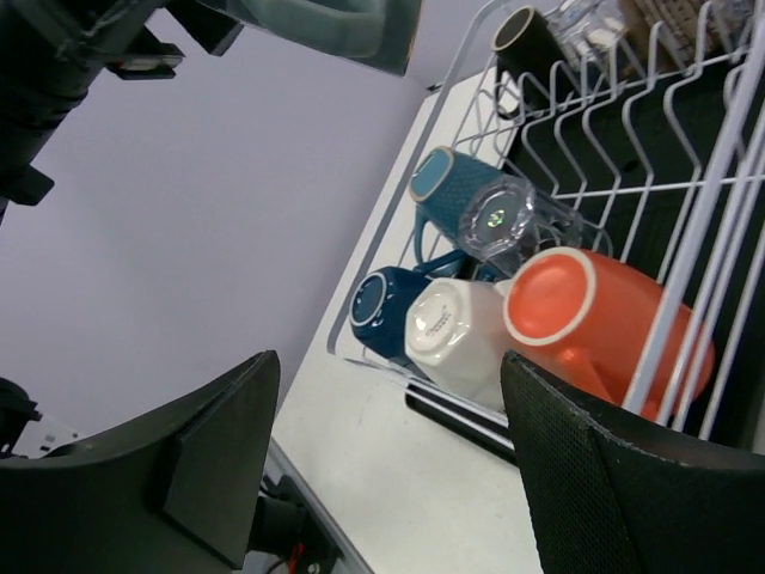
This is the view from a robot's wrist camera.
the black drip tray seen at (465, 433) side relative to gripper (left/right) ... Right
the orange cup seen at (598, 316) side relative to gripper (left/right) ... Right
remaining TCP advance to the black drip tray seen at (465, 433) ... 9.1 centimetres
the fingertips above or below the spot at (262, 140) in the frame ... Below
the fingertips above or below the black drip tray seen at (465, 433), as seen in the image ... Above
